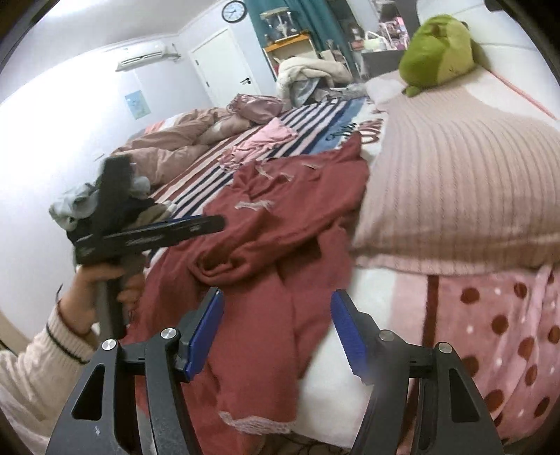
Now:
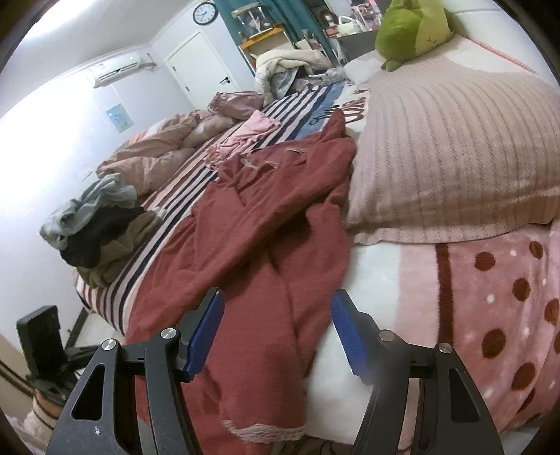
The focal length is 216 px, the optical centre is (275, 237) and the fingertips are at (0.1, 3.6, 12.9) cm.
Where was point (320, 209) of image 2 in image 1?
[328, 230]
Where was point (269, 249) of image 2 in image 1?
[277, 260]
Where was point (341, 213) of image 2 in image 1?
[347, 236]
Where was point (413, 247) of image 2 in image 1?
[408, 275]
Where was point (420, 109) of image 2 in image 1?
[432, 147]
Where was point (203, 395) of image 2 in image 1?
[203, 387]
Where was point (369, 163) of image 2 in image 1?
[378, 194]
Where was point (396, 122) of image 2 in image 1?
[409, 157]
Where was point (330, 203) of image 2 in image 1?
[338, 226]
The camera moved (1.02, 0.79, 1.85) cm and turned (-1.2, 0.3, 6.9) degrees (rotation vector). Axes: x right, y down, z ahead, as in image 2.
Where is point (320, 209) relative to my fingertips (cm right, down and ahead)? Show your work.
In image 1: (328, 230)
Lens distortion: small
With the camera's turn undone = (328, 230) rotated by (1.2, -0.3, -6.9) degrees = (325, 219)
Parallax in y = 219 - 209 = 10 px
Pixels from centre = 219 - 237 = -18 px
Depth = (focal length * move down - pixels from centre * move ahead) / parallax = (216 * 0.79 - (-18) * 1.85) / 10 = (170.64 - (-33.3)) / 10 = 203.94 / 10 = 20.4 cm
Right of the camera = (x - centre x) * depth / focal length = (320 - 275) * 20.4 / 216 = 4.2 cm
Down from the camera = (y - centre y) * depth / focal length = (209 - 237) * 20.4 / 216 = -2.6 cm
Offset = (right, down, depth) - fingertips = (4.2, -2.6, 20.4) - (0.1, 3.6, 12.9) = (4.1, -6.2, 7.5) cm
Between the fingers? no
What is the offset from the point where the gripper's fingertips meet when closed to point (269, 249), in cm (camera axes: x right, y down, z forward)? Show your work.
In image 1: (277, 260)
Lens distortion: small
With the camera's turn undone = (277, 260) rotated by (1.2, -0.3, -6.9) degrees = (278, 255)
Parallax in x = 278 - 269 = 9 px, too small to triangulate
Depth: about 21.2 cm
Right of the camera = (x - centre x) * depth / focal length = (269 - 275) * 21.2 / 216 = -0.6 cm
Down from the camera = (y - centre y) * depth / focal length = (249 - 237) * 21.2 / 216 = 1.2 cm
Offset = (right, down, depth) - fingertips = (-0.6, 1.2, 21.2) - (0.1, 3.6, 12.9) = (-0.7, -2.4, 8.3) cm
Between the fingers? no
